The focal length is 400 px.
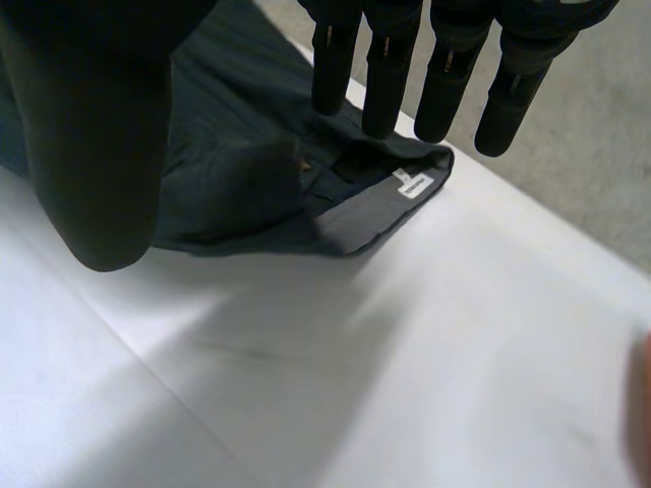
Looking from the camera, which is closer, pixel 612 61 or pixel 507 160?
pixel 612 61

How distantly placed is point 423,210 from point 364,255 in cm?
11.4

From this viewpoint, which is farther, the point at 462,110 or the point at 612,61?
the point at 462,110

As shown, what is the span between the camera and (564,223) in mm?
536

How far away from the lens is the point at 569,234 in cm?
51.9

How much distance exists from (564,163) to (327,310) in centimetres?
42.8

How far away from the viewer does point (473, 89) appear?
0.559 m

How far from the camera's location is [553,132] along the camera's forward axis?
0.526m

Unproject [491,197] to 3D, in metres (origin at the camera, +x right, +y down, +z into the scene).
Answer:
(0.213, -0.054, 0.502)

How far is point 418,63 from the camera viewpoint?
23.10 inches

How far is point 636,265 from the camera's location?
52.7 cm

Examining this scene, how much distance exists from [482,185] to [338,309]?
0.318 meters

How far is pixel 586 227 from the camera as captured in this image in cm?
54.2

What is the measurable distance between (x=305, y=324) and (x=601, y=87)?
18.68 inches

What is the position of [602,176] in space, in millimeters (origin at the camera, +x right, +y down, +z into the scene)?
(363, -83, 514)

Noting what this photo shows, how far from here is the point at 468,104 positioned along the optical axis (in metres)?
0.569
